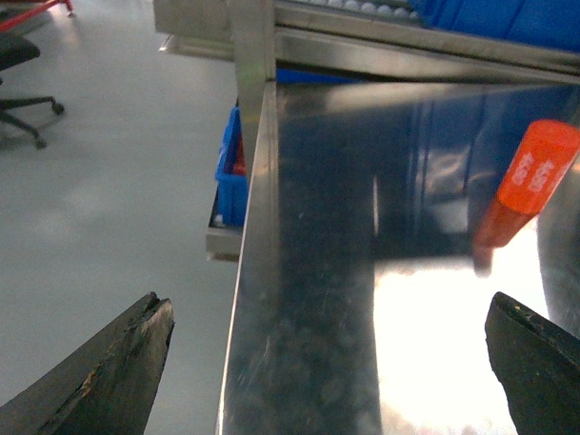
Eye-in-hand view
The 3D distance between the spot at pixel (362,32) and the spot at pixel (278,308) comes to 20.8 inches.
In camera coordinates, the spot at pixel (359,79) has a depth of 26.1 inches.
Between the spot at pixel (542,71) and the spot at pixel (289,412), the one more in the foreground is the spot at pixel (289,412).
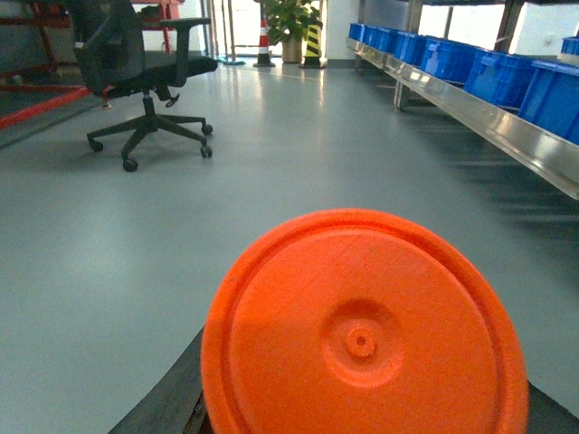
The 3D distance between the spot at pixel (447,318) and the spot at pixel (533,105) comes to 47.7 inches.
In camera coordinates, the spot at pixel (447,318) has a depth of 2.5 inches.
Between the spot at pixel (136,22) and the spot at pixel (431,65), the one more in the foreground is the spot at pixel (136,22).
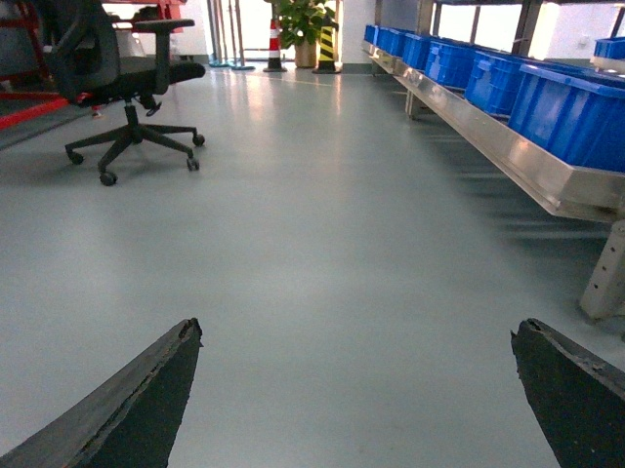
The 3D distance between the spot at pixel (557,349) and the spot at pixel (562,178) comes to 33.6 inches.
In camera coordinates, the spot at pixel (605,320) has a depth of 36.9 inches.
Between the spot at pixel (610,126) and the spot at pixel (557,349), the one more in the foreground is the spot at pixel (557,349).
